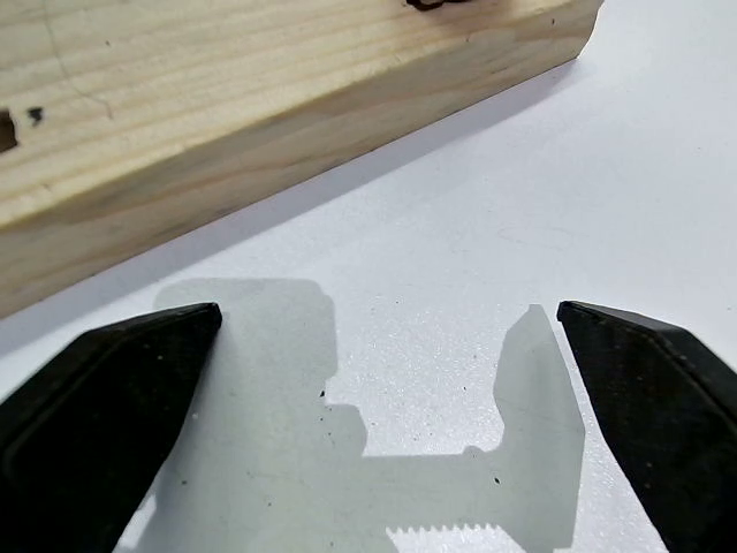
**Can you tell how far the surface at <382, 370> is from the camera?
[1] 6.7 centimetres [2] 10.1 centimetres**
[2]

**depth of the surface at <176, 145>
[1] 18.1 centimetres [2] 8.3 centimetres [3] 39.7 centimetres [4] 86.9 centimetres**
[2]

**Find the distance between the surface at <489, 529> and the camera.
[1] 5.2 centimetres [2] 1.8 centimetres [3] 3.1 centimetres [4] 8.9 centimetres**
[4]

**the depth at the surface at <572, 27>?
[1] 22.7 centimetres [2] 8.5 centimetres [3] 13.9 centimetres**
[3]

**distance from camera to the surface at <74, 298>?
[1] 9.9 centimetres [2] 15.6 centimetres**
[1]

